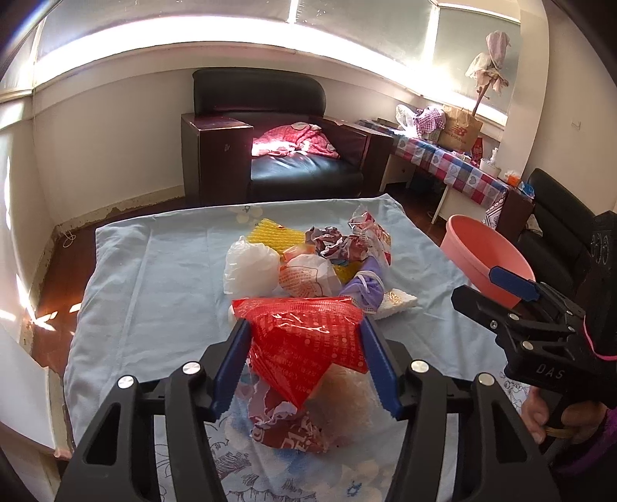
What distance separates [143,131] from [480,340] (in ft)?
5.168

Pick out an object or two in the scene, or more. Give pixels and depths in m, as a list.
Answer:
- blue cloth (162, 278): 0.243 m

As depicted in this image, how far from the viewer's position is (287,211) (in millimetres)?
369

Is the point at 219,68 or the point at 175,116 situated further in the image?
the point at 175,116

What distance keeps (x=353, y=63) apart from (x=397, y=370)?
1.954 meters

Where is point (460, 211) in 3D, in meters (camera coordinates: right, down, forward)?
(1.059, -0.348, 1.369)

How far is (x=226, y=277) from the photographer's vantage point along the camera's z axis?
0.221 metres

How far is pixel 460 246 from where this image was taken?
1.068 ft

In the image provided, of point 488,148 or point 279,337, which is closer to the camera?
point 279,337

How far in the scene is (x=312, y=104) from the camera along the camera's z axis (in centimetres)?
123.1

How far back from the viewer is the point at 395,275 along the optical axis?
310 millimetres

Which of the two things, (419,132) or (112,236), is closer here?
(112,236)

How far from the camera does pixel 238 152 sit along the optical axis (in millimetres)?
701

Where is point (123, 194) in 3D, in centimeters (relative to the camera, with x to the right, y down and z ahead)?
(-114.0, -42.0, 110.4)

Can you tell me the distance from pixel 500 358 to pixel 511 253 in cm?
30.8

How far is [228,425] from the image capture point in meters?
0.145

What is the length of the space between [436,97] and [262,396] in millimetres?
2659

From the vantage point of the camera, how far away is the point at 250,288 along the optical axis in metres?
0.221
